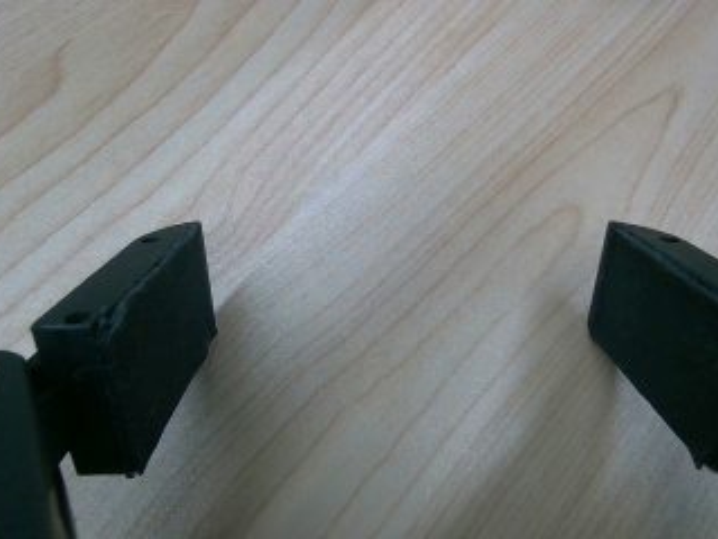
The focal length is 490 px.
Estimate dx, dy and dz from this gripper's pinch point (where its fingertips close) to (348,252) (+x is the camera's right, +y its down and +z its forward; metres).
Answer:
(-0.010, 0.001, 0.005)

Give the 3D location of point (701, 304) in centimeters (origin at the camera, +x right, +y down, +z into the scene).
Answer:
(4.9, 0.5, 6.8)

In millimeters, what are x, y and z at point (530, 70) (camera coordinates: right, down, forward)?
(47, -55, 132)

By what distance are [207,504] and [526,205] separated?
3.72 inches

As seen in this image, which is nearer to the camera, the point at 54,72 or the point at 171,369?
the point at 171,369

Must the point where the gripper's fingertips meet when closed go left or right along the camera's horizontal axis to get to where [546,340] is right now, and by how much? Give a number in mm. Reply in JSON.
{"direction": "right", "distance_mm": 33}

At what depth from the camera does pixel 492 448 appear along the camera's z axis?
0.315ft

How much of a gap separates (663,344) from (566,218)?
0.046 metres

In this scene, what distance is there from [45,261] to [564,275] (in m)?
0.118

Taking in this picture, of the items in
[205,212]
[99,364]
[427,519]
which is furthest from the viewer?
[205,212]

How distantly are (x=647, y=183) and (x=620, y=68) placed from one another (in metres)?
0.037

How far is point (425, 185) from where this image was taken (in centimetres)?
11.9

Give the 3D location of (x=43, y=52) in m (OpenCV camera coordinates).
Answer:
(-0.086, -0.059, 0.134)

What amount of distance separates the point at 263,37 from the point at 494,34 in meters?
0.065

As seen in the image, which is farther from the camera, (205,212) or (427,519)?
(205,212)

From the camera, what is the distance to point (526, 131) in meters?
0.125

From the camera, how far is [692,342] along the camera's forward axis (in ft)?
0.230

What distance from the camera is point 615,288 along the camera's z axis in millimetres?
88

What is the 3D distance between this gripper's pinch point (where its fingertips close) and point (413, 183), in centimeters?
2.1

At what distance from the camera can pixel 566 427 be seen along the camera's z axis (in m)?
0.098

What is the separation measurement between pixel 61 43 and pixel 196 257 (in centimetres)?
9.1

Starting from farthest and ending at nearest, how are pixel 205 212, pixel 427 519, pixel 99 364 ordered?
1. pixel 205 212
2. pixel 427 519
3. pixel 99 364

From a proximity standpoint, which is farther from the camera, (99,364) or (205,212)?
(205,212)

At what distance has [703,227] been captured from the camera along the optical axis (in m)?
0.115

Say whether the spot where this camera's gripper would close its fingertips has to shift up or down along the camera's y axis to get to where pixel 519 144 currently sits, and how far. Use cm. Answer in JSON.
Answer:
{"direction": "up", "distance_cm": 2.7}

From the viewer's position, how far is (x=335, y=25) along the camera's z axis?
138 millimetres

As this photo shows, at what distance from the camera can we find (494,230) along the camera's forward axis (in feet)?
0.375
